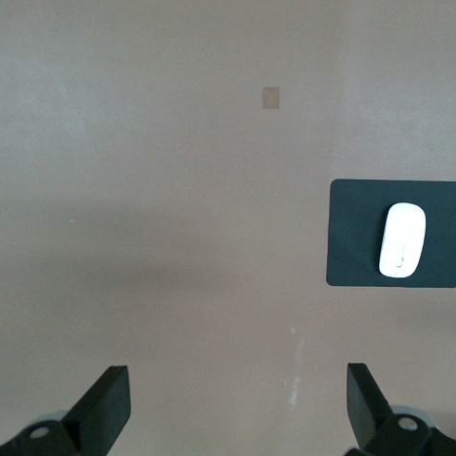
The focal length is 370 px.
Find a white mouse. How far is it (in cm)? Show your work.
Position in the image: (405, 225)
Endpoints: (397, 278), (409, 204)
Span in pixels = √((409 - 397)² + (278 - 204)²) = 75 px
Physical span ≈ 11.1 cm
Distance = focal length · physical span / span in pixels = 370 · 11.1 / 75 = 54.8 cm
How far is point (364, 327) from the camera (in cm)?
58.0
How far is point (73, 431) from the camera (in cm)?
11.2
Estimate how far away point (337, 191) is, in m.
0.543
